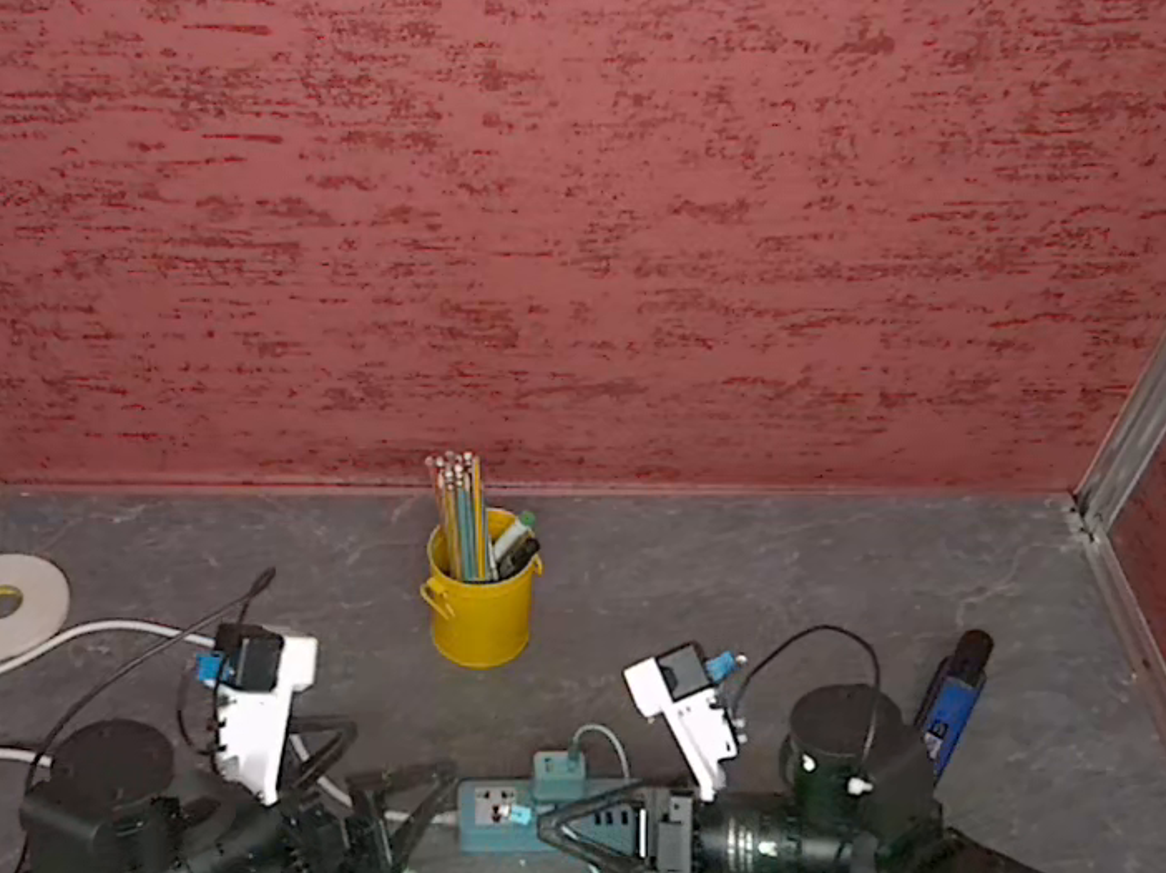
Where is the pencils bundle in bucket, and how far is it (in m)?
(464, 560), 1.042 m
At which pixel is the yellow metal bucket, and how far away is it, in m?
(482, 624), 1.061 m
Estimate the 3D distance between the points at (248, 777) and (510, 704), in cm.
44.8
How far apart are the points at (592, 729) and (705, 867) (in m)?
0.218
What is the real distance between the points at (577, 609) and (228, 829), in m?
0.598
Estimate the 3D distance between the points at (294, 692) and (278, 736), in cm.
2.4
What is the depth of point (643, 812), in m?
0.702
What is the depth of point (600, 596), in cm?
115.3
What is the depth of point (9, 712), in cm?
106.7
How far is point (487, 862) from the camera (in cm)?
97.7
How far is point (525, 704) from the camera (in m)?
1.064
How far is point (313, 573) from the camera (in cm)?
116.9
